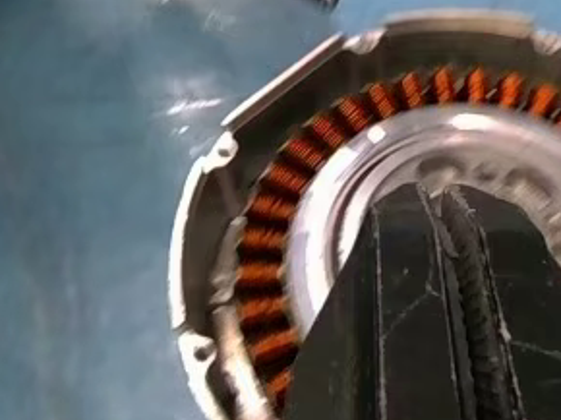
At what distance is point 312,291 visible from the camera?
0.373 feet

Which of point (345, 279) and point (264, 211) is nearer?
point (345, 279)

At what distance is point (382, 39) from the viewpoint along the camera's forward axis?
12.4cm

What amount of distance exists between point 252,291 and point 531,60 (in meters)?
0.059

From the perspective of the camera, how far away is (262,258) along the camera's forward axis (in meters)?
0.117

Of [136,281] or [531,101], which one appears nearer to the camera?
[531,101]

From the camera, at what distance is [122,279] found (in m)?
0.159

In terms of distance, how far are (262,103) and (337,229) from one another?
0.084 feet

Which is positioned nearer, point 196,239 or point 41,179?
point 196,239

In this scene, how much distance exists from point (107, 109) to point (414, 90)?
82 mm

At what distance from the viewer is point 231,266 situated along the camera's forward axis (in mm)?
116

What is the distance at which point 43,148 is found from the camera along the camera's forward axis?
17.6cm

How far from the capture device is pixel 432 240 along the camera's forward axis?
8.0cm

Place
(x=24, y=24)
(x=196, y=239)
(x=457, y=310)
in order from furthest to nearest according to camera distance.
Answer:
(x=24, y=24) → (x=196, y=239) → (x=457, y=310)

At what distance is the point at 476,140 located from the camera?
4.68 inches

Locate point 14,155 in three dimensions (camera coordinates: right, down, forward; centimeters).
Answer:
(-5.9, -1.2, 17.6)

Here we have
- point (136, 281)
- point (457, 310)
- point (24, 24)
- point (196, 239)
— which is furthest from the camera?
point (24, 24)

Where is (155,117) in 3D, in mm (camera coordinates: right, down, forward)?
(-28, -21, 177)

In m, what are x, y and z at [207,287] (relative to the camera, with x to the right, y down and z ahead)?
(-0.010, 0.011, 0.115)

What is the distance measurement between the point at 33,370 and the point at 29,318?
0.011m

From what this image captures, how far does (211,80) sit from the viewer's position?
0.180 metres

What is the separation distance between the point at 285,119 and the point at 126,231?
0.176 feet
